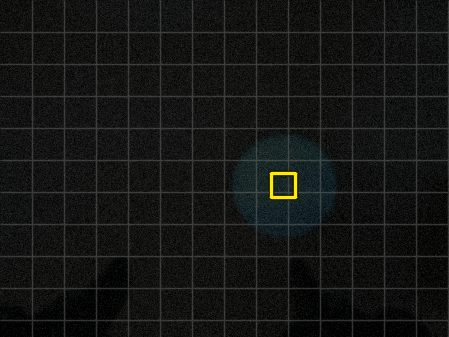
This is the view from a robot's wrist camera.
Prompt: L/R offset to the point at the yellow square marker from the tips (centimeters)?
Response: 12 right

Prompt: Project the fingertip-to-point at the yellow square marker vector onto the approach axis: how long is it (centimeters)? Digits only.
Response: 34

